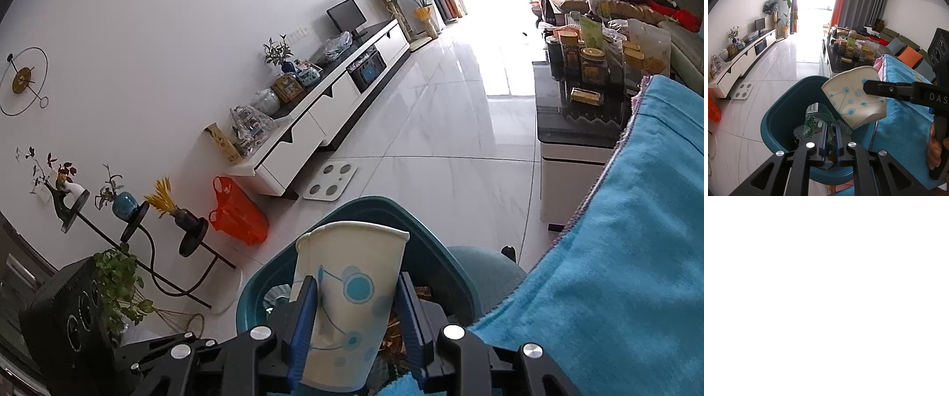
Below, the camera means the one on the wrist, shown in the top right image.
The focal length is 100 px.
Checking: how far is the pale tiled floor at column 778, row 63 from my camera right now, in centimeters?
142.9 cm.
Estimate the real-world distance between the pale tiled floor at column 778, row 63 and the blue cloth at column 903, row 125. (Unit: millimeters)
1729 mm.
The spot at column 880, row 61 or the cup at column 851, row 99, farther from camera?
The spot at column 880, row 61.
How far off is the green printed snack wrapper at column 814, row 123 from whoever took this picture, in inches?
4.9 in.
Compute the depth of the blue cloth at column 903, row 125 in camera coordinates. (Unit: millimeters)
118 mm.
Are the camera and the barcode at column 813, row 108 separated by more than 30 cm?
No.
